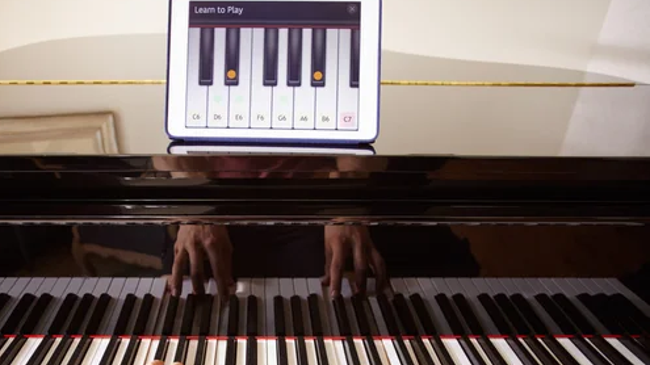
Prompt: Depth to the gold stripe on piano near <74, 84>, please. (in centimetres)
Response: 86.9 centimetres.

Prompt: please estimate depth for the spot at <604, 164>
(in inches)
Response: 24.4 inches.

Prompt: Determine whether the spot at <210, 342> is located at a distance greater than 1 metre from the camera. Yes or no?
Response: No.

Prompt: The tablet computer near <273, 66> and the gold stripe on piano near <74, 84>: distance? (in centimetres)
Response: 35.4 centimetres.

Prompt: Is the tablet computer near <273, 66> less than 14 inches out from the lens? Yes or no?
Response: No.

